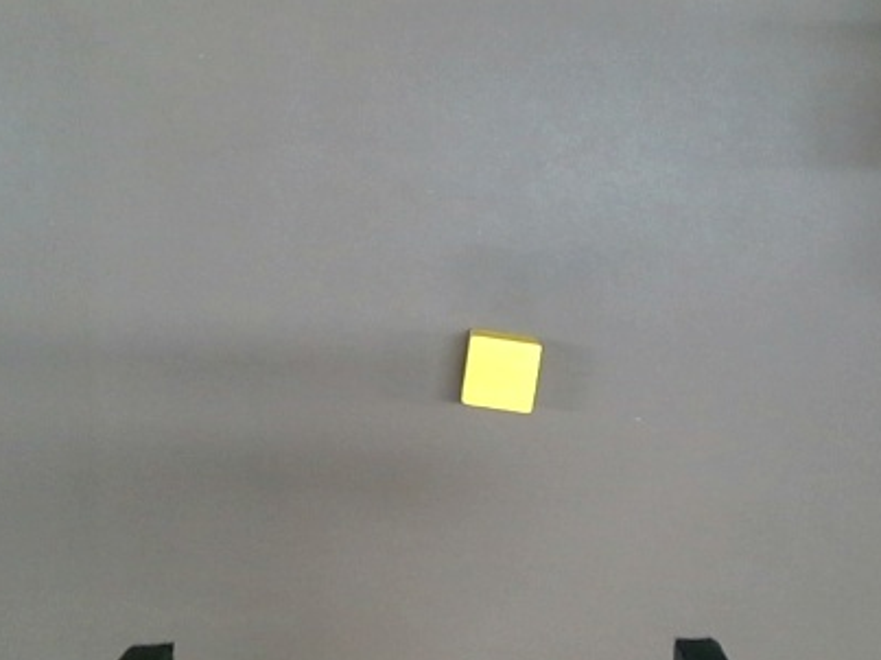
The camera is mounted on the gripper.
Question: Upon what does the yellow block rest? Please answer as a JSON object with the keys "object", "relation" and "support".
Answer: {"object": "yellow block", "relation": "on", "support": "grey surface"}

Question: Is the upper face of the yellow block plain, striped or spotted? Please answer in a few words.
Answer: Plain, without stripes or spots

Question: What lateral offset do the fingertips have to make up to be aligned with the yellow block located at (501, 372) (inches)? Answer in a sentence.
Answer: The side-to-side move that centers the gripper on the yellow block located at (501, 372) is 1.1 in to the right.

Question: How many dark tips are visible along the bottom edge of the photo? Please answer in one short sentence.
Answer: Two dark tips are visible.

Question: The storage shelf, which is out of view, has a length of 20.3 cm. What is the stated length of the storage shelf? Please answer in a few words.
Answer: 20.3 cm

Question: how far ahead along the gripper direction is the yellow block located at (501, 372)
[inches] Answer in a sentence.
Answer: Measured along the approach axis, the fingertips are short of the yellow block located at (501, 372) by 16.8 in.

